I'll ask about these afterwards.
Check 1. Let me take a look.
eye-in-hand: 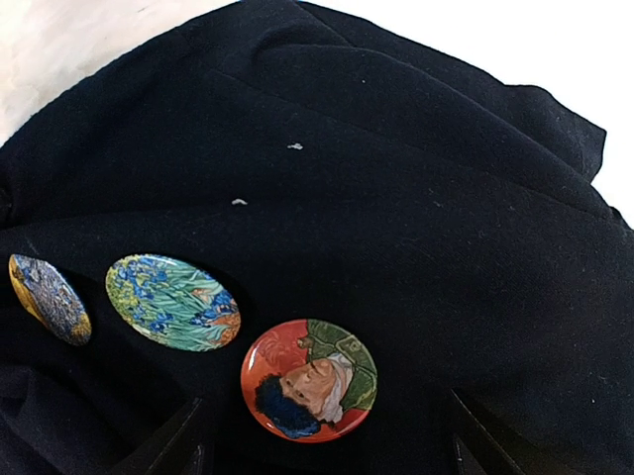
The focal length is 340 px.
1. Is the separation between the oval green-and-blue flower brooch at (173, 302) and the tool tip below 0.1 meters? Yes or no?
yes
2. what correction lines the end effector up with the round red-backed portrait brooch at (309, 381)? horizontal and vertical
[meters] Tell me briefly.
0.004 meters left and 0.006 meters up, roughly.
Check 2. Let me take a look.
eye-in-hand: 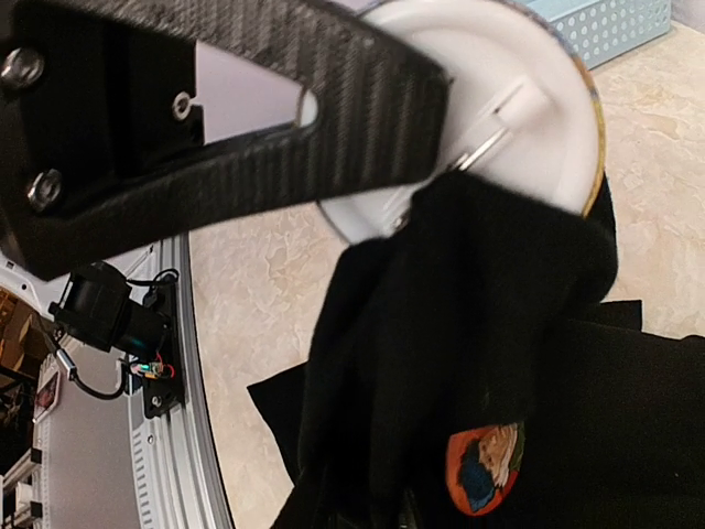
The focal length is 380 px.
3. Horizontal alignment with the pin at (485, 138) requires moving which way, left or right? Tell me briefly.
I'd say right.
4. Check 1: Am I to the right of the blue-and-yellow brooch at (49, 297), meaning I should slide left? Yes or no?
yes
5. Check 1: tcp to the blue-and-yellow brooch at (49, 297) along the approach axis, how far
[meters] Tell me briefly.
About 0.017 meters, forward only.
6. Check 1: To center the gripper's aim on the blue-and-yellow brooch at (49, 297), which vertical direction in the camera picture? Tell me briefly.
It has to go up to point at the blue-and-yellow brooch at (49, 297).
